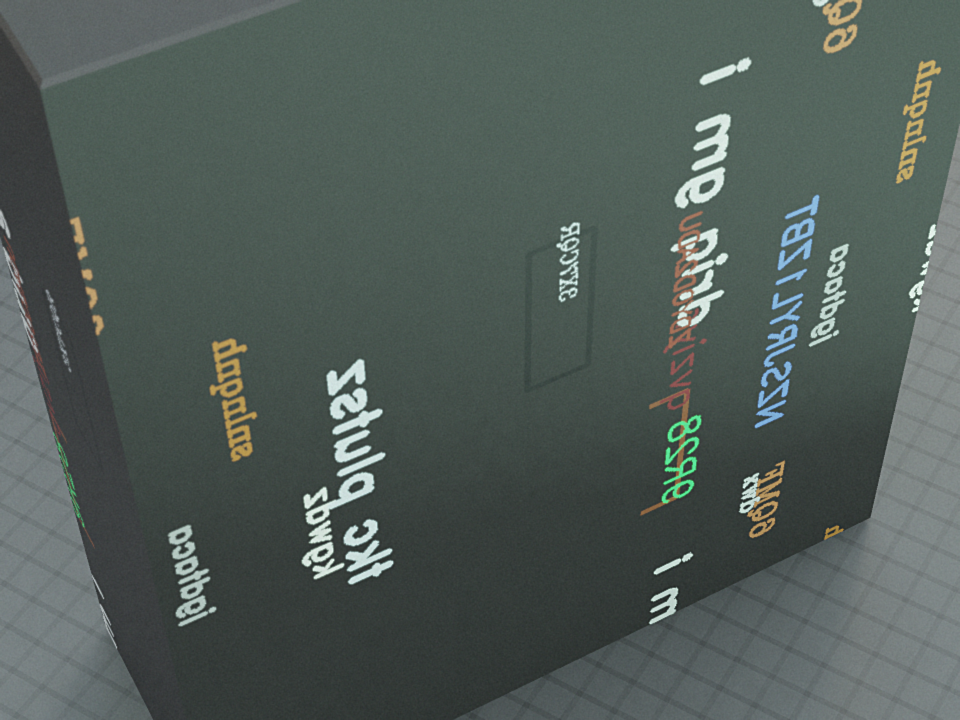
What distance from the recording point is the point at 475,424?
0.350 m

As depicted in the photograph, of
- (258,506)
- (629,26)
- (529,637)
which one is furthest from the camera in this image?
(529,637)

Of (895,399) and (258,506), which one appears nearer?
(258,506)

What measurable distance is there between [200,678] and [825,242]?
0.142 meters

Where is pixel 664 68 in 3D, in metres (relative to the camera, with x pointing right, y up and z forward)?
(0.029, 0.047, 0.311)

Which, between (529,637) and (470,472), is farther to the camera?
(529,637)

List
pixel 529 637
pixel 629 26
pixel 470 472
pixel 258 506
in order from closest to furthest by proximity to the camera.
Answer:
pixel 629 26 → pixel 258 506 → pixel 470 472 → pixel 529 637

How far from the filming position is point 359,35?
0.274 m

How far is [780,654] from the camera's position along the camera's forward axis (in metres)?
0.429

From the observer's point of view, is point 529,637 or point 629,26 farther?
point 529,637

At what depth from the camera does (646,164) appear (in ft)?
1.066

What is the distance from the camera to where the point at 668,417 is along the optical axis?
1.248ft

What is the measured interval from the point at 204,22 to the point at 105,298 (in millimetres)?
46

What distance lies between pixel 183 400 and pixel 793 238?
0.399ft

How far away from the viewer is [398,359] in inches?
12.85

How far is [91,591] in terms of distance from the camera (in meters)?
0.442

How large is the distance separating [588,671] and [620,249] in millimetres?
125

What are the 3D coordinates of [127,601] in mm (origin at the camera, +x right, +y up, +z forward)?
(-69, -47, 379)

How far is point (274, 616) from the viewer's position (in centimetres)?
35.8

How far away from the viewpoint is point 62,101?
255 mm

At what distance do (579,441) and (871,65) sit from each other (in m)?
0.089

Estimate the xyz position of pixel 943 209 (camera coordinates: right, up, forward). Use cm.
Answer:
(12.5, 4.0, 52.3)

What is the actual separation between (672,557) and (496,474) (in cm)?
7.0
